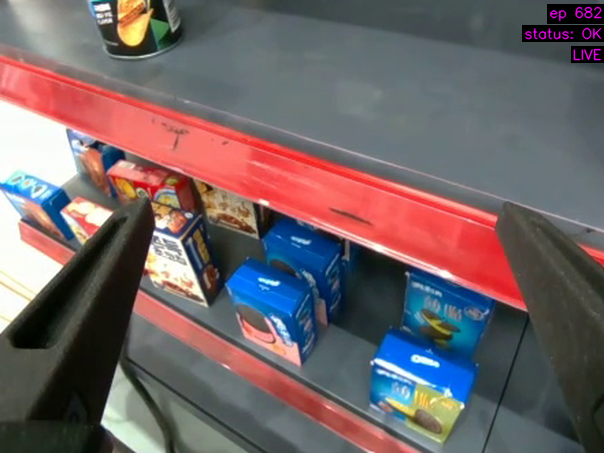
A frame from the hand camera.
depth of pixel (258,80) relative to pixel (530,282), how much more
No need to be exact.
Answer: My estimate is 212 mm.
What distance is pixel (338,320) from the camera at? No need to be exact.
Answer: 626 mm.
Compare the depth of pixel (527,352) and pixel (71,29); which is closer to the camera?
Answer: Pixel (71,29) is nearer the lens.
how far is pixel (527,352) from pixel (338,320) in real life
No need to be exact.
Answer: About 245 mm, straight-line.
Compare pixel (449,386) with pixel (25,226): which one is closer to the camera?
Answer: That would be pixel (449,386).
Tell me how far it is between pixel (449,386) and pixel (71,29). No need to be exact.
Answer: approx 491 mm
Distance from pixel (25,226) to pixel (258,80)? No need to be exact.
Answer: I'd say 662 mm.
